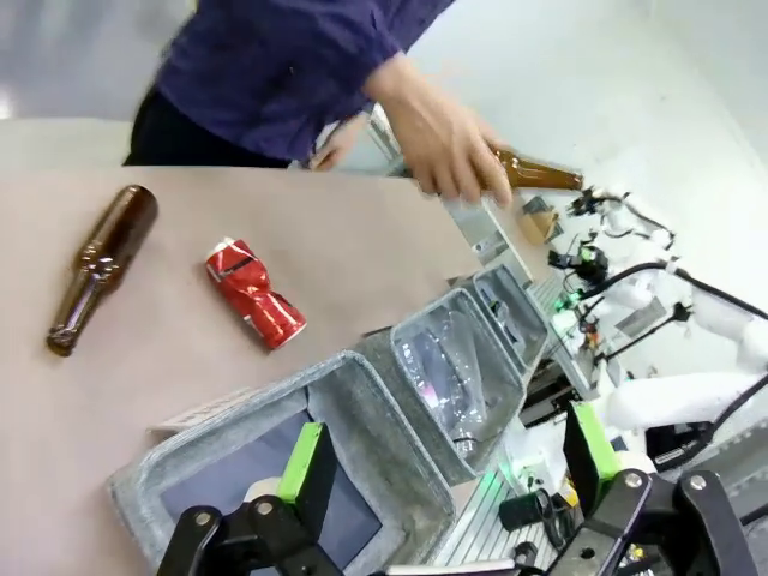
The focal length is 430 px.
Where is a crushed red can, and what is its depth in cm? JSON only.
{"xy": [238, 273], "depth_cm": 44.7}
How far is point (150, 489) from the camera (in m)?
0.290
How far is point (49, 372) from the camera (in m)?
0.274
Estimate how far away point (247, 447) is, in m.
0.389
